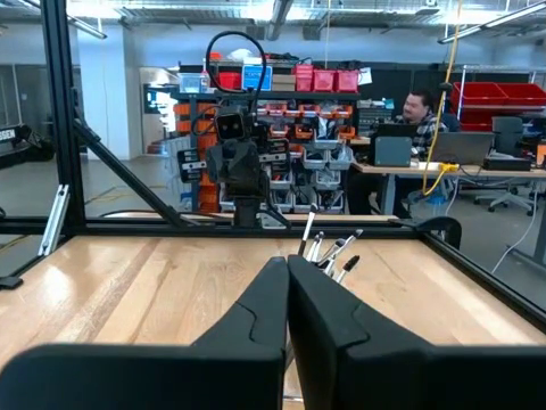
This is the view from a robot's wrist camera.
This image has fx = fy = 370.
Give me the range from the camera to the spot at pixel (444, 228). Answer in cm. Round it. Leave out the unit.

78

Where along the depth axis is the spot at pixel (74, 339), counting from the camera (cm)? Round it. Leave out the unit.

40

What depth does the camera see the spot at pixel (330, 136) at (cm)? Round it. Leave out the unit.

217

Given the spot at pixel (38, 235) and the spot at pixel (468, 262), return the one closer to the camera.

spot at pixel (468, 262)

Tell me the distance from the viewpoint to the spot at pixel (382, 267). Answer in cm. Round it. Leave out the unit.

65

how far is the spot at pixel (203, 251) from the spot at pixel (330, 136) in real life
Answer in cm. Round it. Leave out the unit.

163

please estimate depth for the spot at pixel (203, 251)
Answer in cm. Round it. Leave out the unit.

68

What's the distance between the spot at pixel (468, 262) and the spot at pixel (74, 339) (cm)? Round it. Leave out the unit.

61

